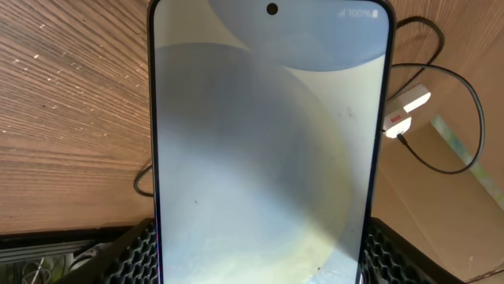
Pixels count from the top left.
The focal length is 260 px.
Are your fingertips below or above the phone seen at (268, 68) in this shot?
Below.
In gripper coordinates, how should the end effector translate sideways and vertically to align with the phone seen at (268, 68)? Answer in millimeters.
Right by 6 mm, up by 59 mm.
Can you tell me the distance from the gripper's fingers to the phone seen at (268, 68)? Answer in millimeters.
Approximately 59 mm.
